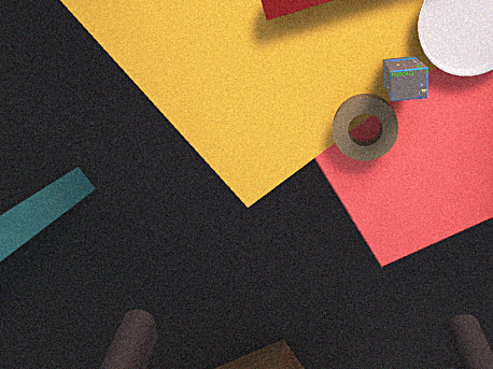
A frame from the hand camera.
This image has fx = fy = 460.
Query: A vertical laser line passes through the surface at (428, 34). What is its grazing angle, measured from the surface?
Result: Roughly 89°
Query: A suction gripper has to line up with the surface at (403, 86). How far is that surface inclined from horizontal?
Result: Roughly 0°
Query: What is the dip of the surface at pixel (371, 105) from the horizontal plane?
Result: Roughly 0°
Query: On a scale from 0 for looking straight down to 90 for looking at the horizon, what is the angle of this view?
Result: Roughly 25°
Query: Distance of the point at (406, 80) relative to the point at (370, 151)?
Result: Roughly 3.9 in
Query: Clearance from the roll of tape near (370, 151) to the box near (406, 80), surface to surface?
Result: Roughly 0.4 in
